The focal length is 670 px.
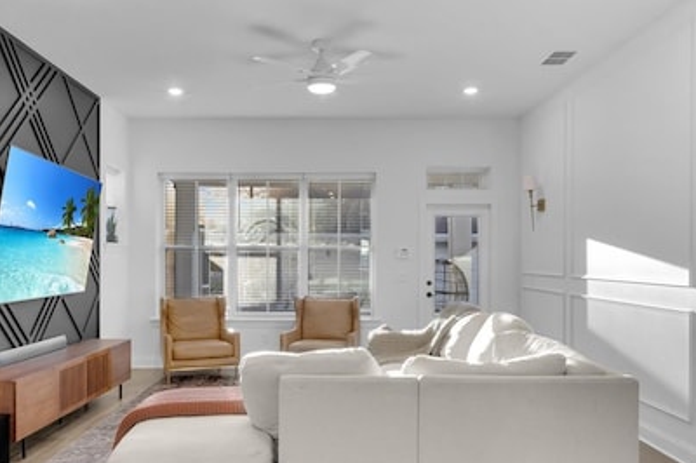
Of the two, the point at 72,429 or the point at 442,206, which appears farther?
the point at 442,206

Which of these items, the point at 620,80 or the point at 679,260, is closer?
the point at 679,260

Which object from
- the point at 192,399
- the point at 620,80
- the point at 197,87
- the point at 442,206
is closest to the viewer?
the point at 192,399

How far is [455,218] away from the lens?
766 centimetres

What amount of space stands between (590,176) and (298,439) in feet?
12.4

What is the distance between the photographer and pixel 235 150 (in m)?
7.48

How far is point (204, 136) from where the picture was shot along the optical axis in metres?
7.46

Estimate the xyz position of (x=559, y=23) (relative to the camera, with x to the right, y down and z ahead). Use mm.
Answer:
(1409, -1382, 4564)

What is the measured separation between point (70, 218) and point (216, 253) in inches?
102

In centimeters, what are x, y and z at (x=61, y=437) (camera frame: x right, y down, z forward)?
(-194, 140, 439)

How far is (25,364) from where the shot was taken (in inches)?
174

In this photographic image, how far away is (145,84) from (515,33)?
3.26m

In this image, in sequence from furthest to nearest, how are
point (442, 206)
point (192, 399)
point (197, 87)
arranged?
point (442, 206), point (197, 87), point (192, 399)

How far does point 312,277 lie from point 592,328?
3.28m

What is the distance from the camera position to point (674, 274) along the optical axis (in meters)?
4.20

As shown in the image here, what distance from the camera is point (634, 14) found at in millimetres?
4412

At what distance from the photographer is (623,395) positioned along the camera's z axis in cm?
284

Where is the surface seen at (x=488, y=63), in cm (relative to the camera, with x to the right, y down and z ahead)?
(113, -135, 548)

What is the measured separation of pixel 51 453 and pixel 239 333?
2793 millimetres

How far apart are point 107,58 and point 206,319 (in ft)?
8.95

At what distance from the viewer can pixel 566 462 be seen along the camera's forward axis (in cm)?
282

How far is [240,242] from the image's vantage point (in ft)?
25.0

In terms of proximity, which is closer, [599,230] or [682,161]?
[682,161]
